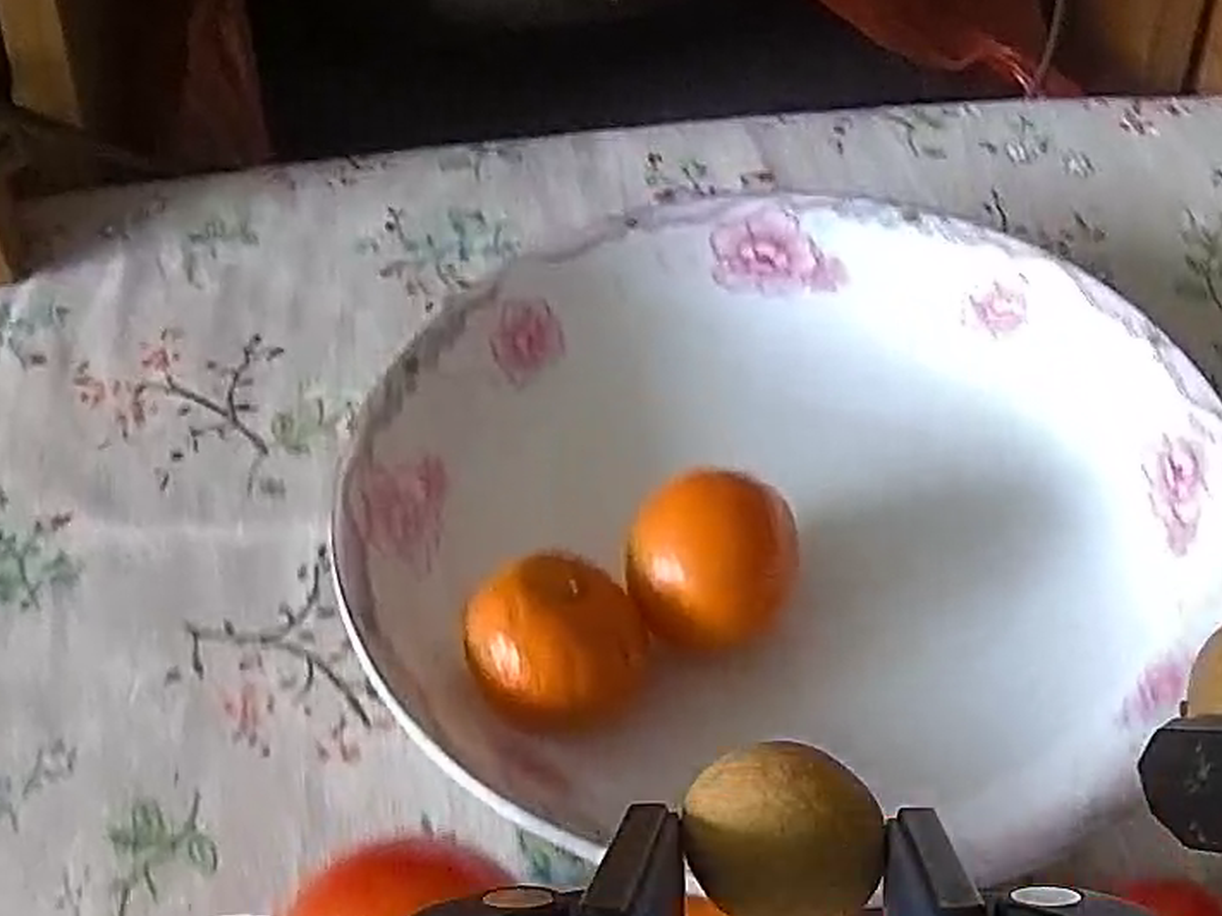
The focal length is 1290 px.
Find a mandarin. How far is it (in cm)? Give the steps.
Pixel: (556, 636)
Opposite edges: (517, 561), (591, 724)
Size in the image = √((591 − 517)² + (724 − 561)²) = 179 px
Actual size ≈ 3.1 cm
Distance from the camera = focal length × actual size / size in the image = 1290 × 3.1 / 179 = 22.3 cm
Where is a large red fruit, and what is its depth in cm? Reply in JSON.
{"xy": [354, 908], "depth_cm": 17.5}
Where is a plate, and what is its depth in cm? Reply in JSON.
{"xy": [1033, 512], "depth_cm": 27.3}
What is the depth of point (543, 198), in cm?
35.8
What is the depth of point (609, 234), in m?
0.291
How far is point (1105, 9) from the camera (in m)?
0.509
